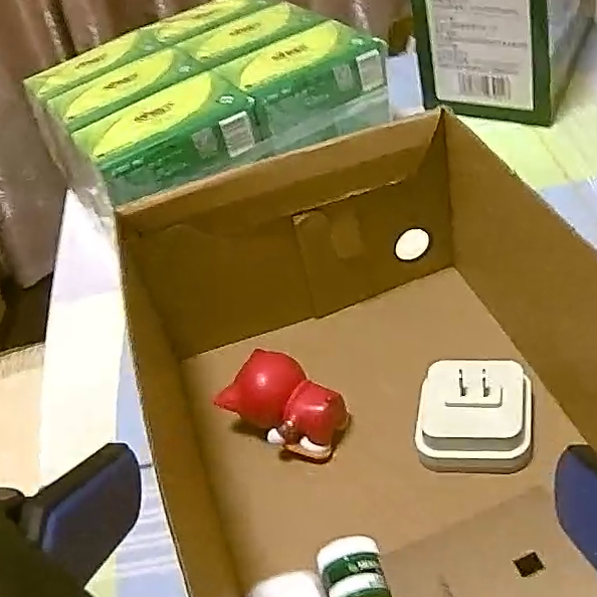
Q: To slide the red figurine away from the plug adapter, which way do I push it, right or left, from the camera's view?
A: left
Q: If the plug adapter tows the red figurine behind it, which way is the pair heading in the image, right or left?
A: right
